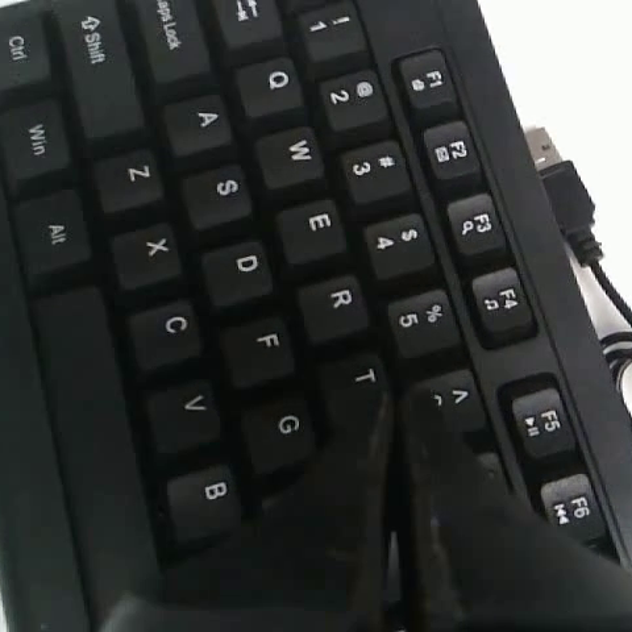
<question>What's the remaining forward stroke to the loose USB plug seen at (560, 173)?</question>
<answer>7.2 cm</answer>
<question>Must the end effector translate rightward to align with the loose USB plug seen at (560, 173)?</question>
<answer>Yes</answer>
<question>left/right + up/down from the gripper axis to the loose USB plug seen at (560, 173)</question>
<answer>4.6 cm right / 4.2 cm up</answer>
